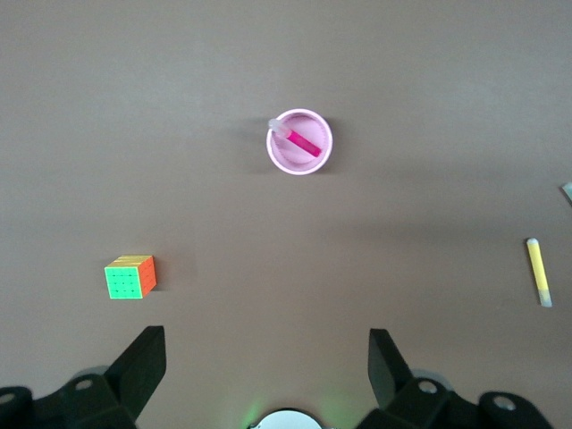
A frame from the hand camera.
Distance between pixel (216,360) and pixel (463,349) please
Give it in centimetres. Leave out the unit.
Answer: 47.5
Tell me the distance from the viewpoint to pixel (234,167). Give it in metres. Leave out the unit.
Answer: 0.588
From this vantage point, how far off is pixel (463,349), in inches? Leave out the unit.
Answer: 25.5
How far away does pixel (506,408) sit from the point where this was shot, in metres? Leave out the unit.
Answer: 0.092
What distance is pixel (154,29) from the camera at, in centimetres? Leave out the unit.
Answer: 54.1
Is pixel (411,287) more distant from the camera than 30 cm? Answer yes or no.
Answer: yes
